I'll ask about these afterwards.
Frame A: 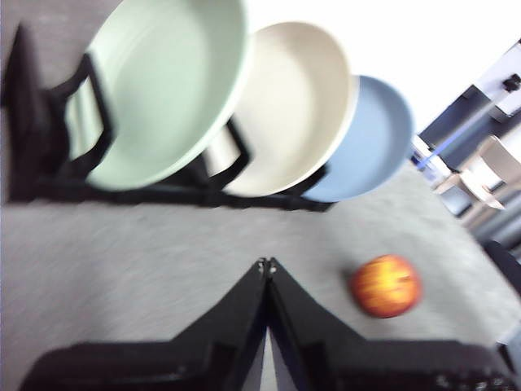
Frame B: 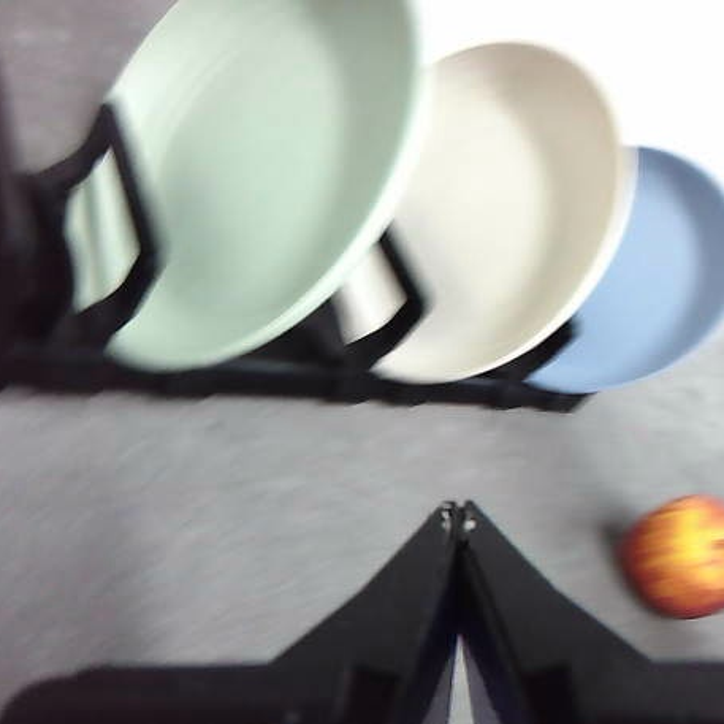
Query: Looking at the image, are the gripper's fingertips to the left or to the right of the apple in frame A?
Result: Left
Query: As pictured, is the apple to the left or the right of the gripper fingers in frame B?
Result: Right
